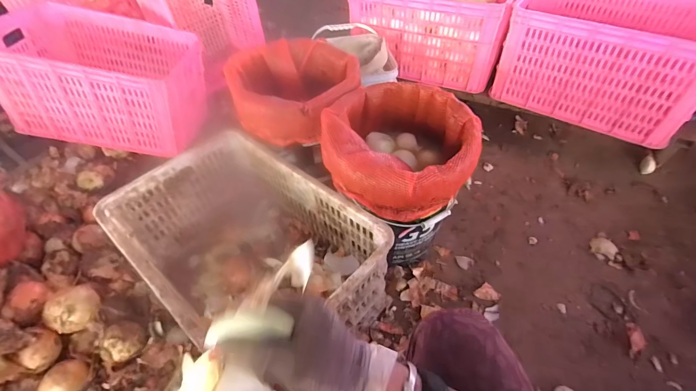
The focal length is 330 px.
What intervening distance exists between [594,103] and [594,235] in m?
0.393

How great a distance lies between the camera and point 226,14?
149.0cm

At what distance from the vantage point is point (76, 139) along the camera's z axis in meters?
1.049

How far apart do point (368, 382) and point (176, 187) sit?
0.727m

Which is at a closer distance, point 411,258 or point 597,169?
point 411,258

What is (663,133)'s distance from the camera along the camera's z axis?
3.118 feet

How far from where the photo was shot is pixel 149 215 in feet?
2.592

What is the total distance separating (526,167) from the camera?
1.114 m

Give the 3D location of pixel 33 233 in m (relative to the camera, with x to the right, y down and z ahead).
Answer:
(-0.862, 0.104, 0.908)

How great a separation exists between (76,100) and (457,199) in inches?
46.27

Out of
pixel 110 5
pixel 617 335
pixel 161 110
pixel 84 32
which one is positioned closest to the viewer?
pixel 617 335

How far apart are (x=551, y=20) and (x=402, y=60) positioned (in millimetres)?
468

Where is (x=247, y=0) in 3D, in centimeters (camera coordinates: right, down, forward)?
(-42.2, -81.7, 139.1)

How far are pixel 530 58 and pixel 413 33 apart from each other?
1.230 feet

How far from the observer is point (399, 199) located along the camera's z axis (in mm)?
602

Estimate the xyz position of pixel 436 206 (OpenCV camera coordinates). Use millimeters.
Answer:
(182, 22, 679)

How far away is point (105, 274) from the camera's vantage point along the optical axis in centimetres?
81.8

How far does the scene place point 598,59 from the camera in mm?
904

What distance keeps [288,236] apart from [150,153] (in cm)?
61.5

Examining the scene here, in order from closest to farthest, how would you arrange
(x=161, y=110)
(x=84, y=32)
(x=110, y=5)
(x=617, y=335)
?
(x=617, y=335), (x=161, y=110), (x=84, y=32), (x=110, y=5)

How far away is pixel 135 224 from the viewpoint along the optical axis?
77.1 centimetres

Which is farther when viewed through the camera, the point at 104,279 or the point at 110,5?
the point at 110,5

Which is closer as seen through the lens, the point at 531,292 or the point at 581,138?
the point at 531,292
